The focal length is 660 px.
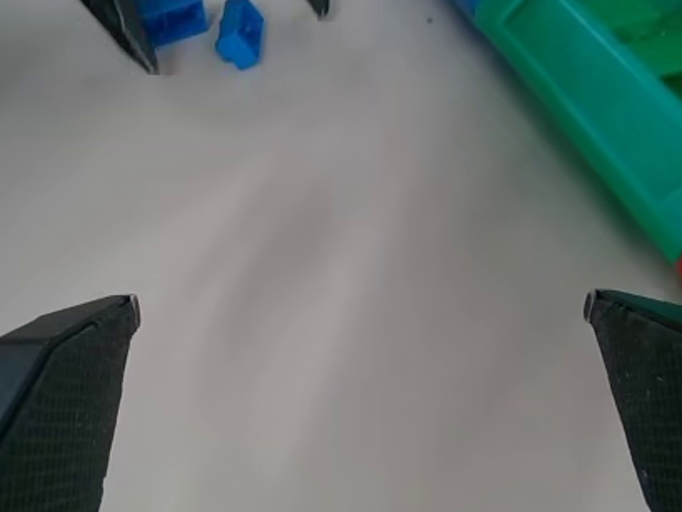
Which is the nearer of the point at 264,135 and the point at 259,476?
the point at 259,476

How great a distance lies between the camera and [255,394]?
18.0 cm

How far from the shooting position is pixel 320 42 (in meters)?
0.28

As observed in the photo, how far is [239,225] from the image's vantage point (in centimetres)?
21.8

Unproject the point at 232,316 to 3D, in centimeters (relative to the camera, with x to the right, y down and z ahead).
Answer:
(-3.2, 1.8, 19.6)

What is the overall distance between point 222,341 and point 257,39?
0.14 m

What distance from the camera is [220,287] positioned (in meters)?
0.20

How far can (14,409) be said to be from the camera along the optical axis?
0.06 meters

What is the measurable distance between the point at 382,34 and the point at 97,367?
0.23m

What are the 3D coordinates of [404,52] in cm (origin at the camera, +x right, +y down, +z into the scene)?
(2.6, -8.4, 27.4)

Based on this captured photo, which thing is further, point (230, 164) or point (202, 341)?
point (230, 164)

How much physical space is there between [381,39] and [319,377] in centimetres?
16.0

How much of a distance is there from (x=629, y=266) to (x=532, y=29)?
0.09m

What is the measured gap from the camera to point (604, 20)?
22.5 centimetres

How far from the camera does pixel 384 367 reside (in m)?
0.18

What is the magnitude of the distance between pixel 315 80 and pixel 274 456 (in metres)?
0.15

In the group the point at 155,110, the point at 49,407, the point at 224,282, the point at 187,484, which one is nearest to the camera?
the point at 49,407

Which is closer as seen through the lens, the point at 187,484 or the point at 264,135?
the point at 187,484

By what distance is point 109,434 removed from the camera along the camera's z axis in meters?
0.09

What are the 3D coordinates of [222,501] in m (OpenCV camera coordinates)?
(-0.029, 0.061, 0.162)

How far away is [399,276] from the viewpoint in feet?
0.67

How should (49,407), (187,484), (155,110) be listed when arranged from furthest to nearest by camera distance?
(155,110), (187,484), (49,407)

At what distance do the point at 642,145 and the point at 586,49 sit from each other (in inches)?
1.52
